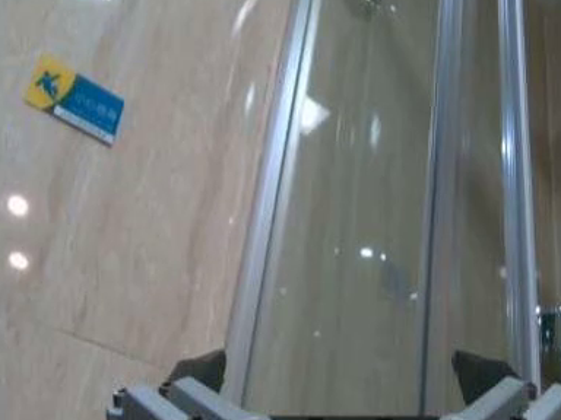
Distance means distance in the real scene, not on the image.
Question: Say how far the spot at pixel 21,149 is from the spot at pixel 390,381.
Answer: Approx. 51.2 cm.

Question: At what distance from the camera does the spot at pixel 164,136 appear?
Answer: Approx. 73.7 cm.

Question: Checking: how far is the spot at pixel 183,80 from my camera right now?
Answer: Approx. 77.4 cm.

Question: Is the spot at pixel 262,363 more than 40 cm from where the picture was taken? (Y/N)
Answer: Y.

